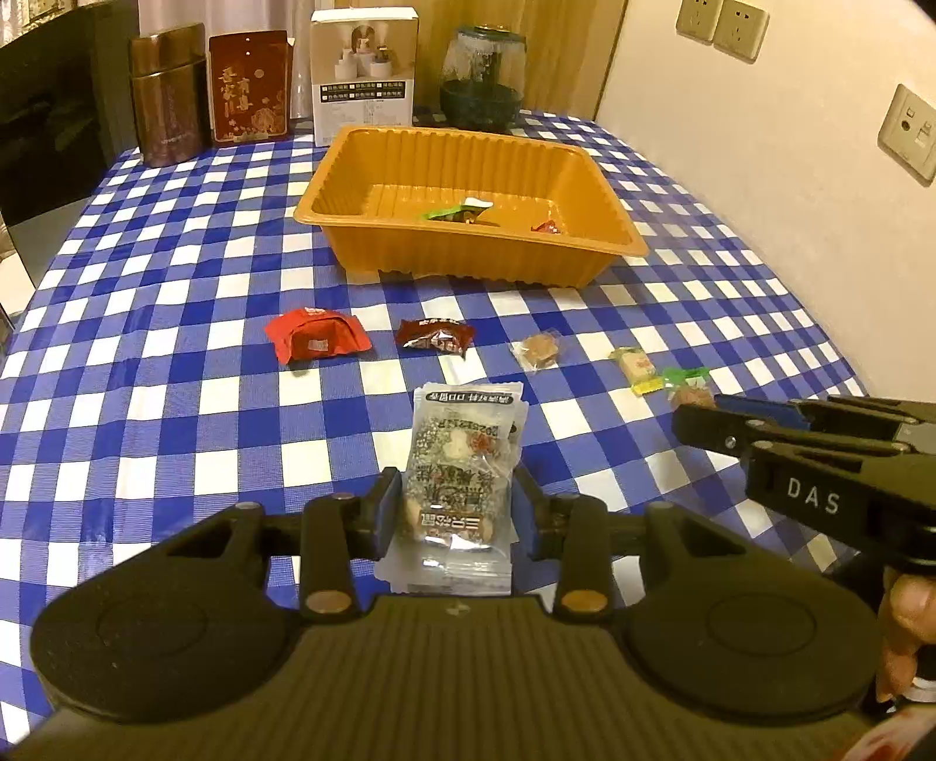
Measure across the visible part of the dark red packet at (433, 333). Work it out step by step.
Physical span ≈ 5.3 cm
Endpoints: (398, 328), (471, 340)
Span in the image = √((471 - 398)² + (340 - 328)²) = 74 px
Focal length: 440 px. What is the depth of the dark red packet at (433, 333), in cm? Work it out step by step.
Depth = focal length · physical span / span in the image = 440 · 5.3 / 74 = 31.5 cm
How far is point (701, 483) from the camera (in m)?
0.258
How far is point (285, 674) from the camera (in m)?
0.043
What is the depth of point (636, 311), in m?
0.366
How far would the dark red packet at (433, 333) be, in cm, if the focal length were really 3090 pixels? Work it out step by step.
Depth = focal length · physical span / span in the image = 3090 · 5.3 / 74 = 221.3 cm
